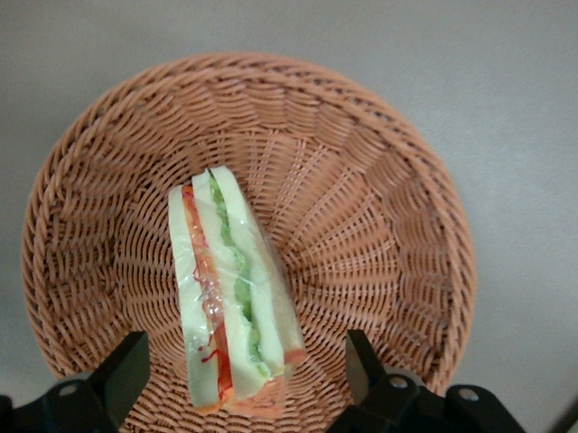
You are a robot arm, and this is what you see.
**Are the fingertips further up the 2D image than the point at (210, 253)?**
Nope

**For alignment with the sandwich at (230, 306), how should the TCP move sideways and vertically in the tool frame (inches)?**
0.8 in left and 0.2 in up

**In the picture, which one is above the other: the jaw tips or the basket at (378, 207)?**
The basket at (378, 207)

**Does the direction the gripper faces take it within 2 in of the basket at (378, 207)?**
Nope

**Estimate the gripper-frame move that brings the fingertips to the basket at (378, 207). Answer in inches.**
2.9 in right, 1.8 in up and 3.7 in forward

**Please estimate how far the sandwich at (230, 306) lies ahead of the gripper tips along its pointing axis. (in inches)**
0.9 in

